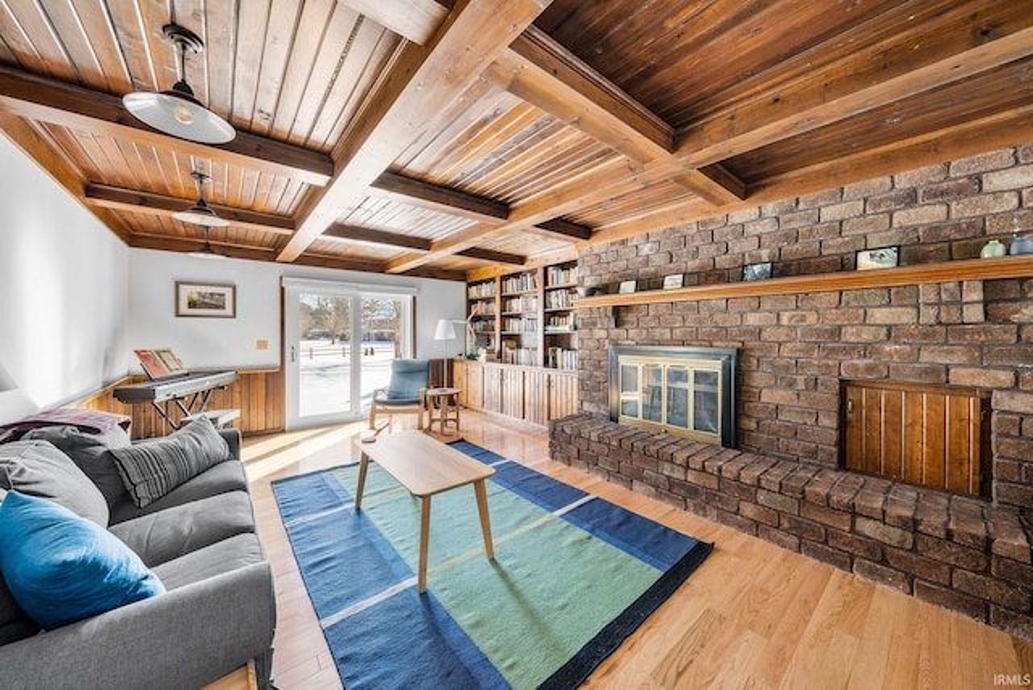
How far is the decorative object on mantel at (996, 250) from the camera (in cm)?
189.4
